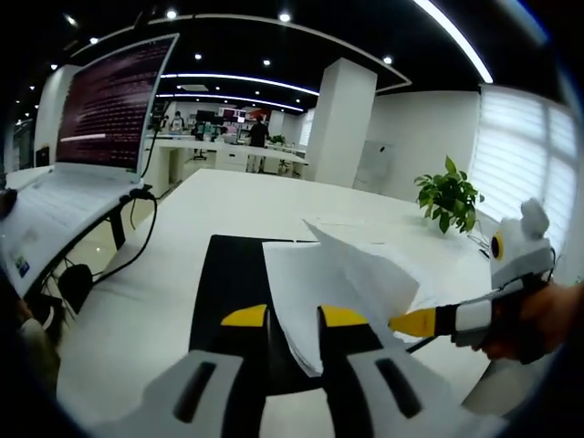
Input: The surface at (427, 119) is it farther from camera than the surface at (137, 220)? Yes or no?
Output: Yes
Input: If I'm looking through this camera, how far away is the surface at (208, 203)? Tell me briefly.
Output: I'd estimate 0.54m.
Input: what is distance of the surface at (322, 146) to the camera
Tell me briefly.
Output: It's 2.72m away.
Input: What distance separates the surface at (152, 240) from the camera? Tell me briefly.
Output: It's roughly 0.31m from the lens.
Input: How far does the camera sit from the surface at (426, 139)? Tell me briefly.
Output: 2.31m.
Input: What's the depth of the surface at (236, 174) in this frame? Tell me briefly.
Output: The depth is 0.96m.
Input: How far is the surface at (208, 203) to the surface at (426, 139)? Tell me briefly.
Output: 3.17m or so.
